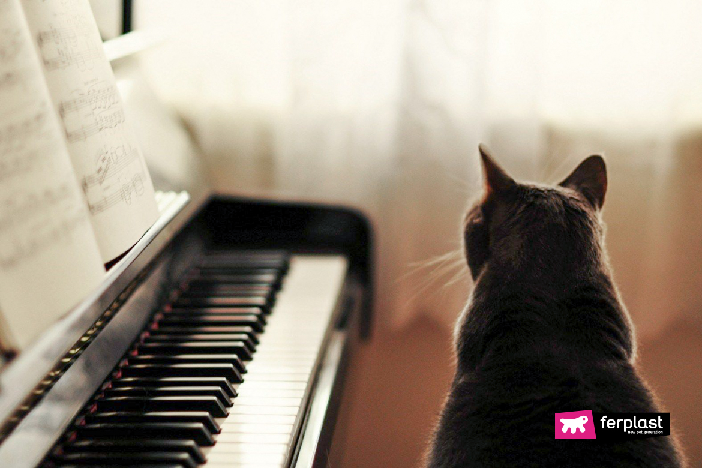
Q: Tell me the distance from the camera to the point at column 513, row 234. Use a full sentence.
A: The photo places the point at column 513, row 234 at a depth of 61.6 cm.
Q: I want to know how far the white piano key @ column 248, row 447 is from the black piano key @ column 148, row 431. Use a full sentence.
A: Taking depth into account, the white piano key @ column 248, row 447 and the black piano key @ column 148, row 431 are 6.2 cm apart.
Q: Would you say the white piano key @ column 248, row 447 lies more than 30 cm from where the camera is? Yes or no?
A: yes
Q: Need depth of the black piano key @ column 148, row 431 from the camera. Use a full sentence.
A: The black piano key @ column 148, row 431 lies at roughly 59.8 cm from the camera.
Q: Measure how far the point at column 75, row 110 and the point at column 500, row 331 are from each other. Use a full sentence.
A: The distance from the point at column 75, row 110 to the point at column 500, row 331 is 29.6 cm.
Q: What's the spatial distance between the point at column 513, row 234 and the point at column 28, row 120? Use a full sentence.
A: As the crow flies, the point at column 513, row 234 to the point at column 28, row 120 is 29.6 cm.
